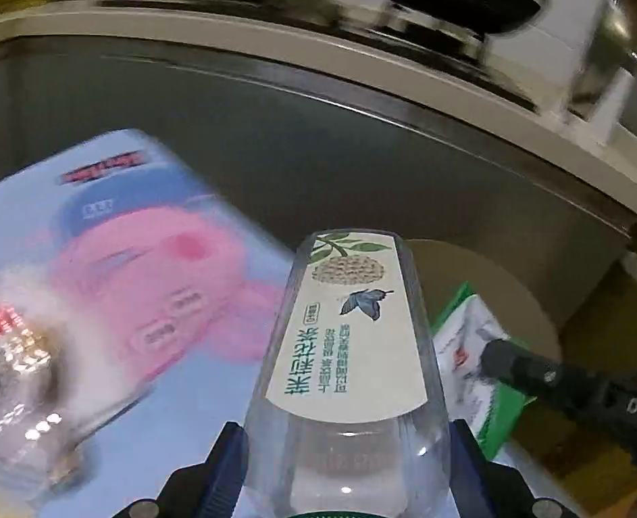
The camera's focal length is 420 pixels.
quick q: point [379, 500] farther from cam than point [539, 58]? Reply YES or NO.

NO

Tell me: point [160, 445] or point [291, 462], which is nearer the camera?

point [291, 462]

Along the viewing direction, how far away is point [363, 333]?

about 12.5 cm

